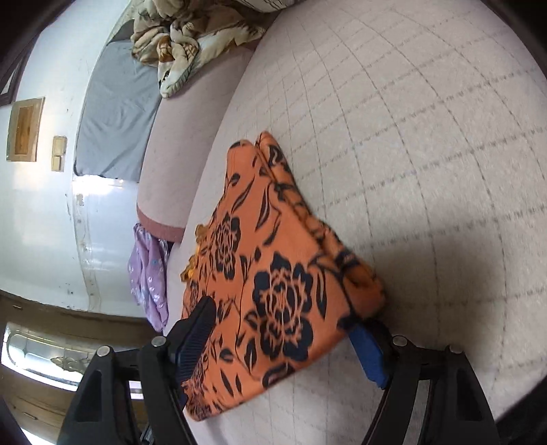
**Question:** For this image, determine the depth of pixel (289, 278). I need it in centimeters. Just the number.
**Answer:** 12.5

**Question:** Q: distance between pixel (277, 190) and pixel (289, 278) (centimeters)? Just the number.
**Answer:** 6.7

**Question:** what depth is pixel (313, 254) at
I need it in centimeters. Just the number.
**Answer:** 11.4

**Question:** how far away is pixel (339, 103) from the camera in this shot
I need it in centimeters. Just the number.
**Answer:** 13.4

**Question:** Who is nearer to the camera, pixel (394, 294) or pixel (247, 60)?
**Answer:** pixel (394, 294)

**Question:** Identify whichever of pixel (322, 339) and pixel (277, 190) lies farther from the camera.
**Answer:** pixel (277, 190)

